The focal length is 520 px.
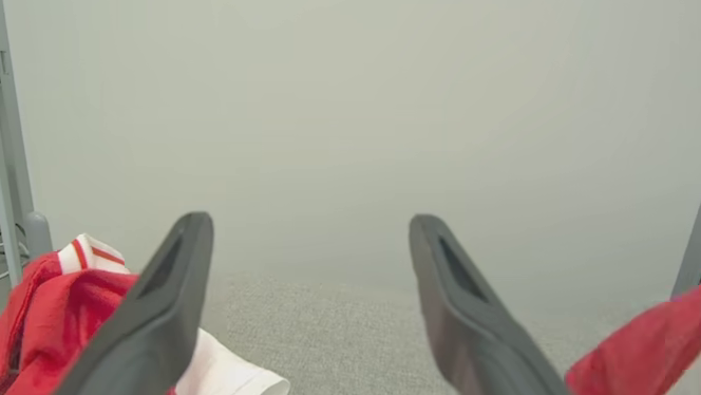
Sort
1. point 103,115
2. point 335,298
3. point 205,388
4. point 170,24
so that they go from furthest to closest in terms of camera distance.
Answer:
point 103,115, point 170,24, point 335,298, point 205,388

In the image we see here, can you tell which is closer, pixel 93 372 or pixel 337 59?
pixel 93 372

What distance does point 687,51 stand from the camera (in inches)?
22.94

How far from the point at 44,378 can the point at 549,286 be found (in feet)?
2.078

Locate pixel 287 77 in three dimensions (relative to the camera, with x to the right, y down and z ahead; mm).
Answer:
(-82, -157, 676)

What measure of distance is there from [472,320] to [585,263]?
0.675m

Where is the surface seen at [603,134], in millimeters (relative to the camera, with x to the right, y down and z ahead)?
(303, -75, 629)

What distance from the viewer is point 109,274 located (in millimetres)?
250

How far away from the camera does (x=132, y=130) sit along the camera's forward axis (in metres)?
0.744

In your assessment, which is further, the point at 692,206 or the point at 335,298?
the point at 692,206

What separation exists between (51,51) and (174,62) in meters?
0.197

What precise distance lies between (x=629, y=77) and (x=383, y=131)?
292mm

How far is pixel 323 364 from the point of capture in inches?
13.66

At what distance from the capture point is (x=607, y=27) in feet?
1.935

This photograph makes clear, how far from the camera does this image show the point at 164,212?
778mm

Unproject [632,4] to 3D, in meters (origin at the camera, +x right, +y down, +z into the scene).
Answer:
(0.313, -0.213, 0.577)

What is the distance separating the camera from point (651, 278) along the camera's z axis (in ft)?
2.220

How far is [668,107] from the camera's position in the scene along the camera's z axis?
607mm

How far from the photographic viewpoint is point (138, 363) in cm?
7.1

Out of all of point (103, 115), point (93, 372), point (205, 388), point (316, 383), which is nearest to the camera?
point (93, 372)

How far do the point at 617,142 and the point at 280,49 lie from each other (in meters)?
0.430

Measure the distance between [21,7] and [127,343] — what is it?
824 mm
